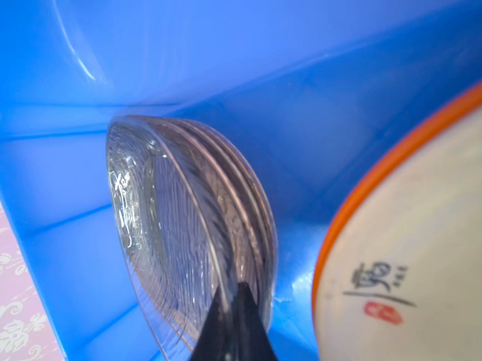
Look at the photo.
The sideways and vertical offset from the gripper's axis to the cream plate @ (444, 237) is five centimetres right and six centimetres up.
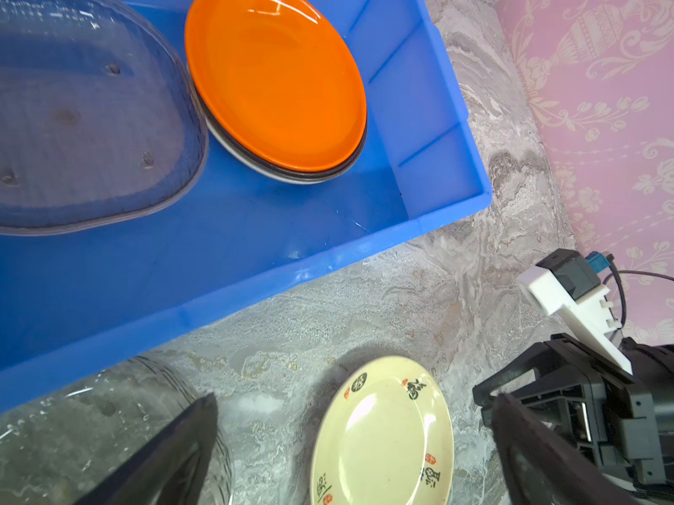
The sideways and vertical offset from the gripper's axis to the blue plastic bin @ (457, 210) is eight centimetres right and one centimetre up.
